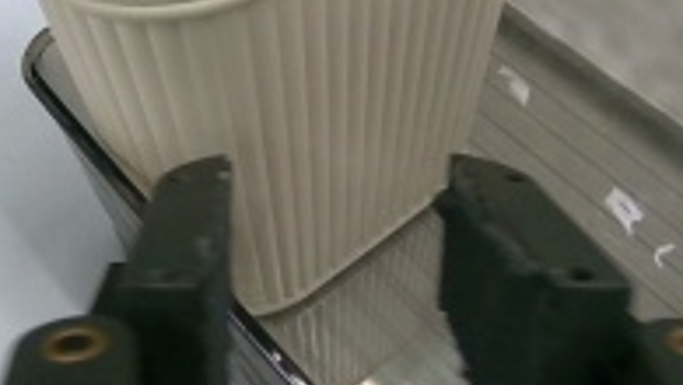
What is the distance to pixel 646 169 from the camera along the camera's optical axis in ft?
0.75

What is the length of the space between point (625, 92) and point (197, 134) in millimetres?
162

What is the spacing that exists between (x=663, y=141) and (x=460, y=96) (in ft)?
0.28

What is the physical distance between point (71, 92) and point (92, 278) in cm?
7.9

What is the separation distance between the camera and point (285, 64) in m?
0.12

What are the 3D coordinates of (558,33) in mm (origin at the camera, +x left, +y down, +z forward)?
(-70, -52, 253)

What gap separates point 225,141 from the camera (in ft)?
0.42

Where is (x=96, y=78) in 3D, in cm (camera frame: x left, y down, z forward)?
(4.0, -1.9, 12.0)

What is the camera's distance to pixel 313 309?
20.2 centimetres

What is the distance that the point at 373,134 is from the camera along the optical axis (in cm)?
16.0

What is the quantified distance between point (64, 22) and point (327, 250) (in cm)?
9.2

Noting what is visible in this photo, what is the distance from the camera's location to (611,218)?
220 millimetres

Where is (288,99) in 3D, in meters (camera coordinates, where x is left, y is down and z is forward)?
(0.009, -0.016, 0.129)

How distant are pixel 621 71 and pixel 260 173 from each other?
0.484ft

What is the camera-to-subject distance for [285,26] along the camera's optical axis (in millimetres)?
114

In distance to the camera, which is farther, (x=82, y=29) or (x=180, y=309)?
(x=82, y=29)

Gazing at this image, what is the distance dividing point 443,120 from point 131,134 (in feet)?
0.27

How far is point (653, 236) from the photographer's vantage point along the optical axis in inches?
8.57

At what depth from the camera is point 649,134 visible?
0.23 m
